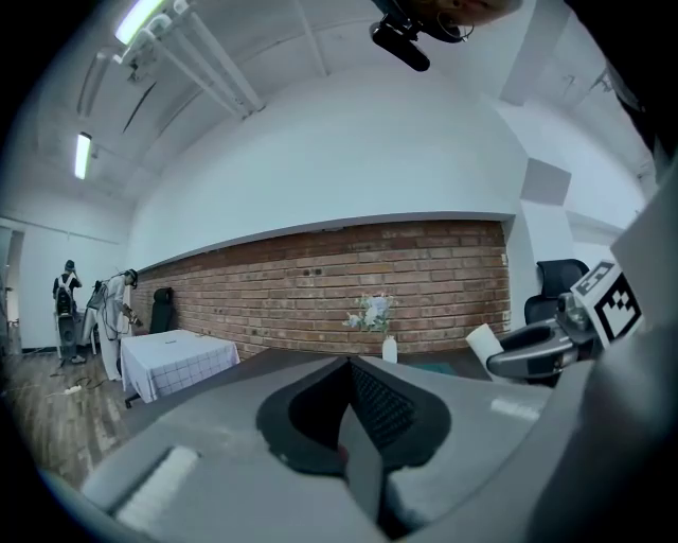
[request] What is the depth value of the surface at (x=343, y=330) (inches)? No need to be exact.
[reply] It's about 31 in away.
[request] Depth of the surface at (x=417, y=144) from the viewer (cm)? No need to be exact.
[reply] The depth is 67 cm.
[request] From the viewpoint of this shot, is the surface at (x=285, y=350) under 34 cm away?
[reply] No
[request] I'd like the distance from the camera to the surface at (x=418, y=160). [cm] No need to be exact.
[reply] Maybe 66 cm.
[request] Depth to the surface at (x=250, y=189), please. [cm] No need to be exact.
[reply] 84 cm, roughly.
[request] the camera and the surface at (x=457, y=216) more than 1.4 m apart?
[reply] No
